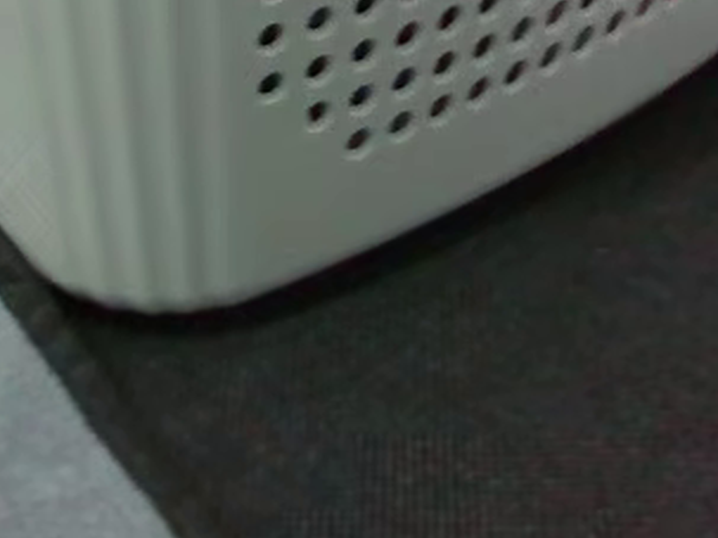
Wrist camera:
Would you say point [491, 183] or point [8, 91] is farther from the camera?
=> Point [491, 183].
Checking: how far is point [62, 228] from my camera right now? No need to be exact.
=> 28 cm.
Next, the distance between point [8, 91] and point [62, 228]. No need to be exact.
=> 3 cm.
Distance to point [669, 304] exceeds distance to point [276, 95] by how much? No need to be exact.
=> 5 cm.
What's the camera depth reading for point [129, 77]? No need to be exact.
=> 25 cm.
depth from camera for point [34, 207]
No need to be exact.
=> 29 cm.
